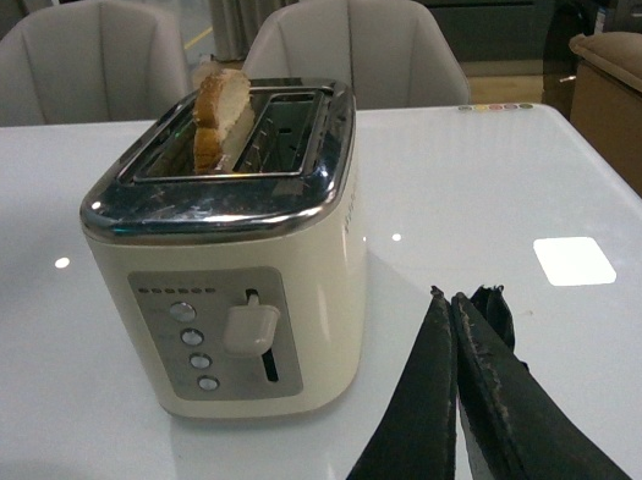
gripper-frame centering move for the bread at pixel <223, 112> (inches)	4.9 left, 2.0 down
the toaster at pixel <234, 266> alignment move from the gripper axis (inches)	3.6 left, 3.7 down
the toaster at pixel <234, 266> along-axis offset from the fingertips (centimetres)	12.9
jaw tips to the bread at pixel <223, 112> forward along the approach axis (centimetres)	24.1
